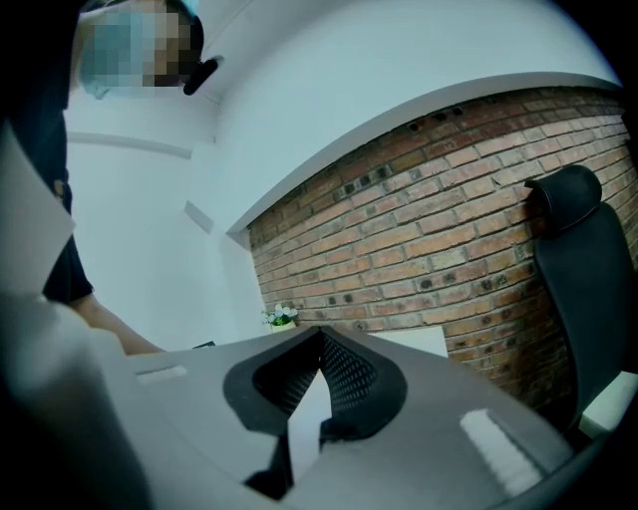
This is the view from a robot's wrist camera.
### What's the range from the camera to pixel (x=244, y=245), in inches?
Estimated at 36.3 in.

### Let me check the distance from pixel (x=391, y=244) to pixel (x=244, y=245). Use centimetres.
About 85.4 cm, straight-line.

